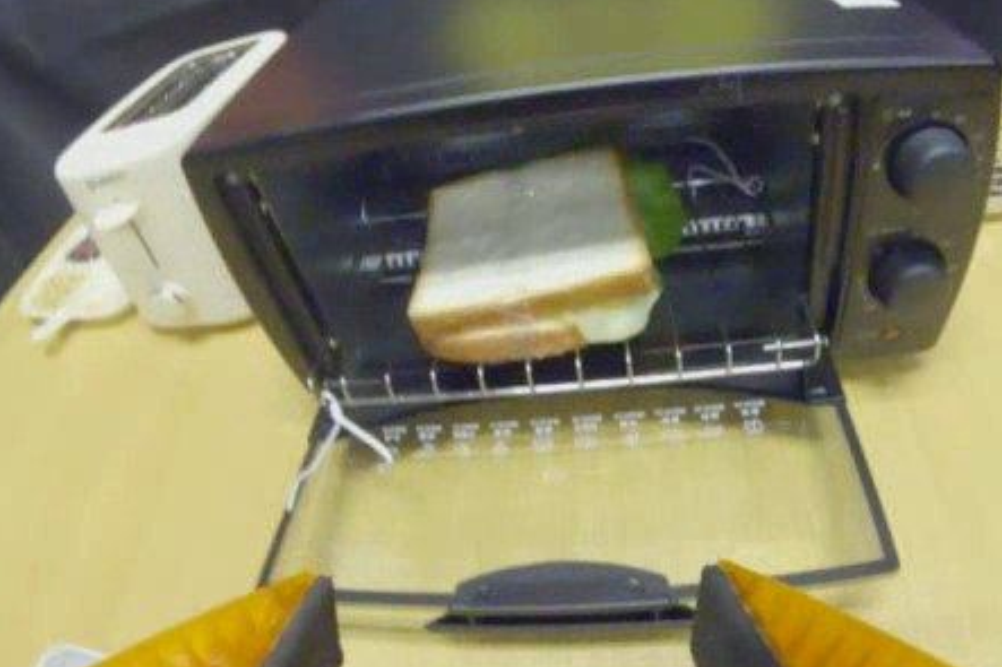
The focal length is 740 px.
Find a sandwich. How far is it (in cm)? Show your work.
Pixel: (530, 258)
Endpoints: (411, 290), (646, 235)
Size in the image = √((646 − 411)² + (290 − 235)²) = 241 px
Actual size ≈ 9.8 cm
Distance from the camera = focal length × actual size / size in the image = 740 × 9.8 / 241 = 30.1 cm
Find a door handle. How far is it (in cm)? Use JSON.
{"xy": [562, 588], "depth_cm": 27.4}
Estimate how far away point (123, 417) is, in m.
0.415
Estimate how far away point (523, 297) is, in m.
0.285
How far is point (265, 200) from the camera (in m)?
0.292
